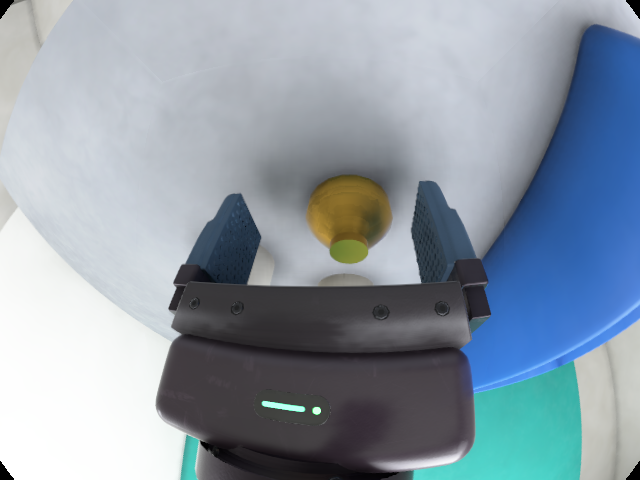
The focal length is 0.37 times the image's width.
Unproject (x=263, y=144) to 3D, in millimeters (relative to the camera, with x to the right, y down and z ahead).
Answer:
(-35, -59, 134)

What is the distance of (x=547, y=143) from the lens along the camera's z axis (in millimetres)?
98

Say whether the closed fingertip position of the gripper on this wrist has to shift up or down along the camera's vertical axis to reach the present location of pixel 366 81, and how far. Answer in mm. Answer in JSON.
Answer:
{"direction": "up", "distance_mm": 65}

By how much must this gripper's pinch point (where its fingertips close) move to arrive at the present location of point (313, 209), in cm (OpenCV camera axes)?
(-1.0, -0.3, 1.8)

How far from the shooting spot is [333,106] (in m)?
0.113

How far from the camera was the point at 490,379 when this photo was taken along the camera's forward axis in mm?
141

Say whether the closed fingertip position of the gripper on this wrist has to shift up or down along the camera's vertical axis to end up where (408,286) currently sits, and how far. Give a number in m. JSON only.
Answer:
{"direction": "down", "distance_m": 0.030}

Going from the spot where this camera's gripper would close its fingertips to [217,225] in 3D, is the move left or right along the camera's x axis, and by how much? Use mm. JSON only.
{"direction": "left", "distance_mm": 56}

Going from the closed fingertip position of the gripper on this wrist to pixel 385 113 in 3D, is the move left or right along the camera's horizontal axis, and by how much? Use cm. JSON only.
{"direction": "right", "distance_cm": 3.0}

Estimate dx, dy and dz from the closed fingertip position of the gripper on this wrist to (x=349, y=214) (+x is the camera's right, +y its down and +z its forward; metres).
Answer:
(0.012, 0.001, 0.006)

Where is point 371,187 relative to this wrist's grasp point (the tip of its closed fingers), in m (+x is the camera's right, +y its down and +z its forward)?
(0.026, -0.017, 0.010)

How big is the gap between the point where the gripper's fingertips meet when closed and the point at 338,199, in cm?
1.2

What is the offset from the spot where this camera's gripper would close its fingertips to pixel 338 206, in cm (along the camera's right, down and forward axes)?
(0.5, -0.4, 0.8)

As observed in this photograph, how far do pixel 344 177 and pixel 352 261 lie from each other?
0.054 metres

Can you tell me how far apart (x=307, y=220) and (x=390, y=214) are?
0.056m

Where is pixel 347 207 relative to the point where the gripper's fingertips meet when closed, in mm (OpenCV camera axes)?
(11, -3, 6)

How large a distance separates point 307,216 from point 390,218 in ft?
0.182

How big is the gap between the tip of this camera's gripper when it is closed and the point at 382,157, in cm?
4.7

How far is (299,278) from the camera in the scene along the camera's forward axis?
0.247 m

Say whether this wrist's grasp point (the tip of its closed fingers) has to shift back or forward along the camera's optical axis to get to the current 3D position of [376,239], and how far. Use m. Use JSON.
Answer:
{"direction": "forward", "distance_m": 0.019}
